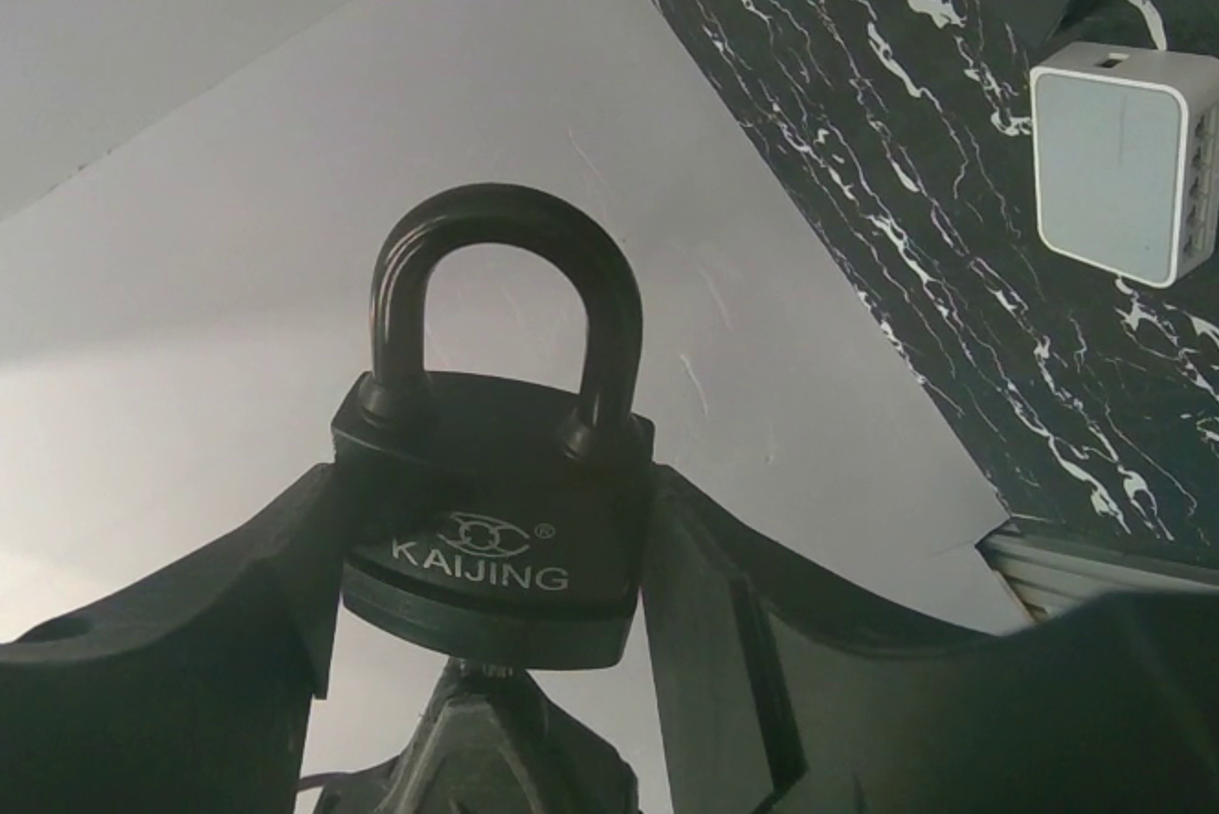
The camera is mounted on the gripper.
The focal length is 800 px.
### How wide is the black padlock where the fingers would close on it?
Around 5.6 centimeters, I'd say.

